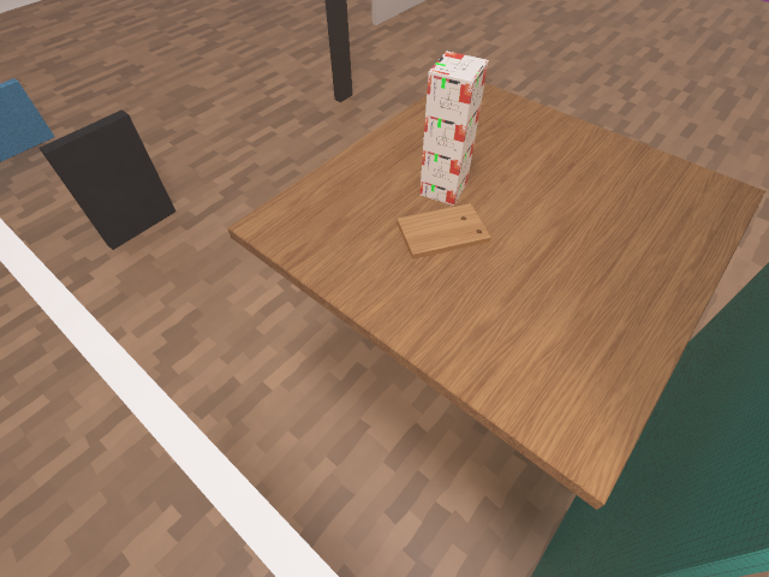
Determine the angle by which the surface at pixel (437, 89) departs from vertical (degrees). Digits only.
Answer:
0
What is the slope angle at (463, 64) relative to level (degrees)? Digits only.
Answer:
0
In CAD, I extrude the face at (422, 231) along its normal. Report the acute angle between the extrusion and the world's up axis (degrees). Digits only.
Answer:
0
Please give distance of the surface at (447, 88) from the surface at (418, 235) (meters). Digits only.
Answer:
0.24
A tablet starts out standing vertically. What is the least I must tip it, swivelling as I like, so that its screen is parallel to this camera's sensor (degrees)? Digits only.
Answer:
52
